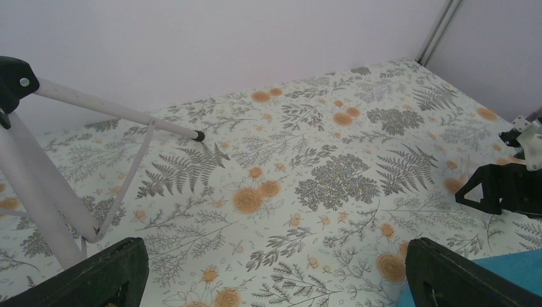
Prompt: What is the distance between the camera and pixel column 485, row 247 (cm)?
Response: 40.6

Prompt: Camera-to-pixel column 388, row 195 range (cm)?
Response: 45.5

Prompt: How far into the scene is pixel column 423, row 287, counting from the camera (cm)?
Response: 8.4

Prompt: What's the range from the camera to pixel column 226, row 85 (cm)?
Response: 58.0

Prompt: Pixel column 231, row 73: more than 30 centimeters from the lens or not? Return a boolean.
Response: True

Prompt: Out of pixel column 292, row 154 and pixel column 19, row 131, which is closer in?
Response: pixel column 19, row 131

Prompt: I'm wondering how far pixel column 485, row 247 is from pixel column 231, row 73. In cm, please.
Response: 52.6

Prompt: How far apart are pixel column 19, row 131 and pixel column 292, row 154 in real space, point to point (cm)?
Response: 37.1

